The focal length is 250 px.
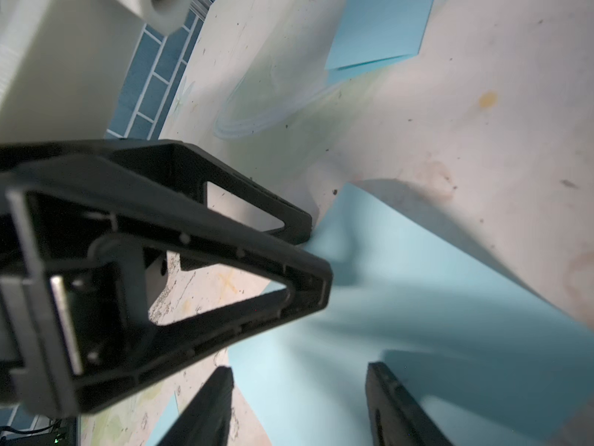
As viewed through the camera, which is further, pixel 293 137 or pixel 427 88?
pixel 293 137

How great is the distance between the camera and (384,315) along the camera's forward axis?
10.3 centimetres

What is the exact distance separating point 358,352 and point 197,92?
428 mm

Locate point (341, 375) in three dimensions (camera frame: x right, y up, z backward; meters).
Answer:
(0.019, -0.061, -0.106)

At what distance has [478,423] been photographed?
0.07 m

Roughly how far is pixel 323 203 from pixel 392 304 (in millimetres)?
64

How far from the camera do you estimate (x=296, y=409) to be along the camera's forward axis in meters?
0.12

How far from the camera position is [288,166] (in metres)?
0.18

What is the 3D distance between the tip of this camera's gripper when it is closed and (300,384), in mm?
32

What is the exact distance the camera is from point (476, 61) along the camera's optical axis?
0.359 ft

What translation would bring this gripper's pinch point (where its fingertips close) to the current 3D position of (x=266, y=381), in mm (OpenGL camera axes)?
(-16, -27, -40)

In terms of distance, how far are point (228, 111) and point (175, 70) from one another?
0.42 m

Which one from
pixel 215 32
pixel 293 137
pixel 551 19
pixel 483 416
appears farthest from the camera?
pixel 215 32

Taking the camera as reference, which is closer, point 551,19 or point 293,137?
point 551,19

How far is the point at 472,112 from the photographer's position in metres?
0.10

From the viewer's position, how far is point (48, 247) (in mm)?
56

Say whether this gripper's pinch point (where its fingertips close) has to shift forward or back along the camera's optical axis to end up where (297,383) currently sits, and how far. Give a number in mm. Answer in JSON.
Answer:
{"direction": "forward", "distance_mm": 26}

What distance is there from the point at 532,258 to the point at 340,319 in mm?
72

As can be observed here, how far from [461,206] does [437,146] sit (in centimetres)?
2.8

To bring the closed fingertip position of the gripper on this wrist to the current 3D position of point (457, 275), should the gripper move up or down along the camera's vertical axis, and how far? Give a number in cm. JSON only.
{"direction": "up", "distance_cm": 3.6}

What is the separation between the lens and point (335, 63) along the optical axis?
0.17m

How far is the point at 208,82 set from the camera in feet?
1.25

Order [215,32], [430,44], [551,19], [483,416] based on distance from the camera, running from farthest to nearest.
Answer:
1. [215,32]
2. [430,44]
3. [551,19]
4. [483,416]

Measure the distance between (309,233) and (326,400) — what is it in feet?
0.24

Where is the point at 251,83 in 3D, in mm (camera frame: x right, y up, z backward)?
(-48, 137, -267)

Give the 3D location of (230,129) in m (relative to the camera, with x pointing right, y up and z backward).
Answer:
(-0.072, 0.093, -0.271)

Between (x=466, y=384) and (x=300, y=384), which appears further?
(x=300, y=384)
